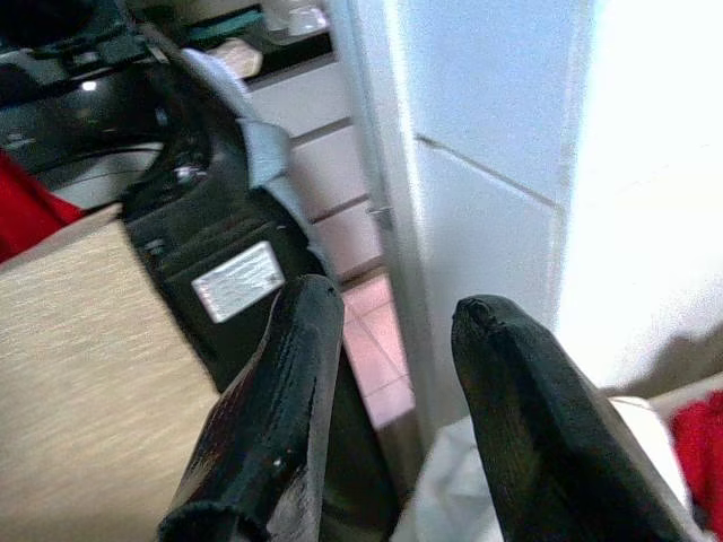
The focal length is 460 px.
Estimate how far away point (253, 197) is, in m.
0.340
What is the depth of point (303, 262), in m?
0.386
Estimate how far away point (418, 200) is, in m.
0.310
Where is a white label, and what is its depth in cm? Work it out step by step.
Position in the image: (232, 287)
Opposite edges: (203, 303), (277, 261)
Size in pixels = √((277 - 203)² + (303 - 261)²) = 85 px
Real size ≈ 6.5 cm
Distance from the camera = focal length × real size / size in pixels = 460 × 6.5 / 85 = 35.2 cm
